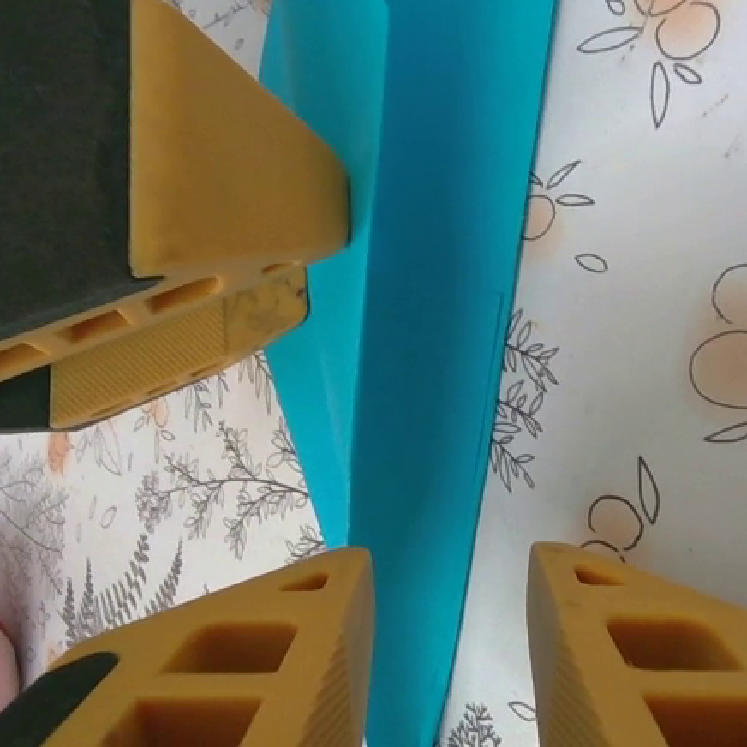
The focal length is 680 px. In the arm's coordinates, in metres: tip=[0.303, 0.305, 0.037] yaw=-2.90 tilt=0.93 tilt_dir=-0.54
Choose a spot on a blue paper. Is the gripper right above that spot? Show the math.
Blue paper: pixel (408, 352)
Spot straight below the gripper: (546, 558)
Error right in the picture ≈ -0.019 m
Error up in the picture ≈ 0.035 m
Picture right, in the arm's axes = (cos(yaw), sin(yaw)) = (cos(-2.90), sin(-2.90)) = (-0.971, -0.239)
Picture up, in the arm's axes = (-sin(yaw), cos(yaw)) = (0.239, -0.971)
Move = error right × picture right + error up × picture up = -0.019 × (-0.971, -0.239) + 0.035 × (0.239, -0.971) = (0.027, -0.029) m
New position = tip + move = (0.303, 0.305) + (0.027, -0.029) = (0.330, 0.276) m
Distance to move = √(0.027² + (-0.029)²) = 0.040 m
Lined up (within 0.02 m)? 0.040 ≥ 0.02, so no
